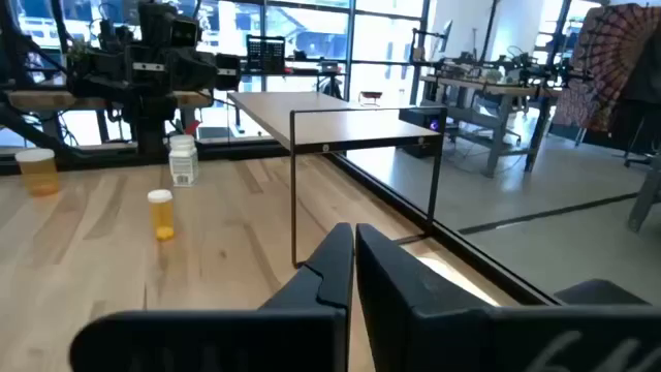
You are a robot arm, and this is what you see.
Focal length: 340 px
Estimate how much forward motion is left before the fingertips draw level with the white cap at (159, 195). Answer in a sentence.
Looking down the gripper's axis, the fingertips are behind the white cap at (159, 195) by 282 millimetres.
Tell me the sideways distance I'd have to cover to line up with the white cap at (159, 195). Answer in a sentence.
I need to move sideways to line up with the white cap at (159, 195), and the move is 216 millimetres to the left.
